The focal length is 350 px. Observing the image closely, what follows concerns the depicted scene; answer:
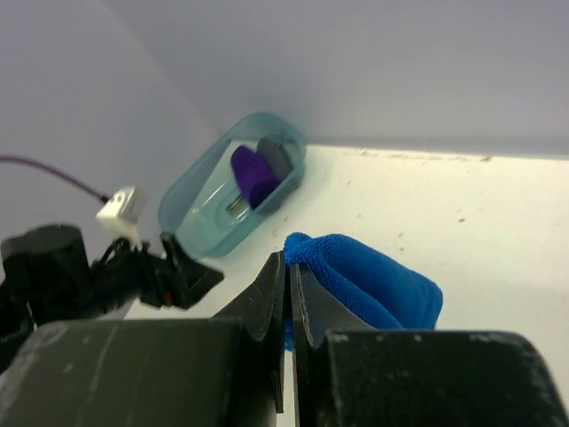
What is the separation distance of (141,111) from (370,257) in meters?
0.817

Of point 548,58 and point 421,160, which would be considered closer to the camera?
point 548,58

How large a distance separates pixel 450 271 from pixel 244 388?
0.552 meters

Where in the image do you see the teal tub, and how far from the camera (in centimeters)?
[209, 218], 85.3 centimeters

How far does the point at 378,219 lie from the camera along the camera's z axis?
2.098ft

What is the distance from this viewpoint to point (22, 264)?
32.8 cm

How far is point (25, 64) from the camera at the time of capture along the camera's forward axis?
2.049 feet

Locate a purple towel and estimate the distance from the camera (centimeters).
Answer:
(253,173), 73.7 centimeters

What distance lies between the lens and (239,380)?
0.041 metres

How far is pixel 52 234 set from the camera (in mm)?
352

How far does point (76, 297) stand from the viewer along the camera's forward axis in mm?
365

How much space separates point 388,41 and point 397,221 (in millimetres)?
292

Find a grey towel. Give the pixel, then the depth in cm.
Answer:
[277, 156], 78.6 cm

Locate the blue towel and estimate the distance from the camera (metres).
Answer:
(373, 283), 0.143 metres

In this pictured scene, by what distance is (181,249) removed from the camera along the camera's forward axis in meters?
0.440

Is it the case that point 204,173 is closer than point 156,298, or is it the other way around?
point 156,298

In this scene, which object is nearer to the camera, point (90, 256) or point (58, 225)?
point (58, 225)

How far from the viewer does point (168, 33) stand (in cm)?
70.4

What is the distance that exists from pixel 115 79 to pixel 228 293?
52.1 cm

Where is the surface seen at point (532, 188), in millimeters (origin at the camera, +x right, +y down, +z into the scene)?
(375, -48, 540)

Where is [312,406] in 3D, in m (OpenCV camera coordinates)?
(0.003, 0.031, 0.058)
